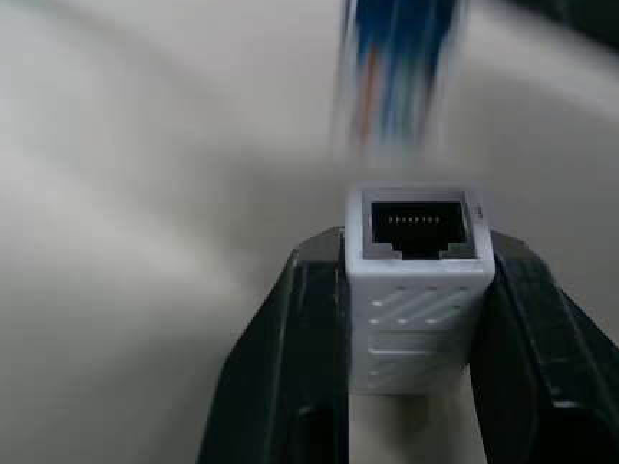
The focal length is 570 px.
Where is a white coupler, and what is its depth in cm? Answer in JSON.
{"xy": [417, 302], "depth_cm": 8.0}
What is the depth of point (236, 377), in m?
0.065
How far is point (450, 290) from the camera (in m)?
0.078
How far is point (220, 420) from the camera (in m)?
0.062
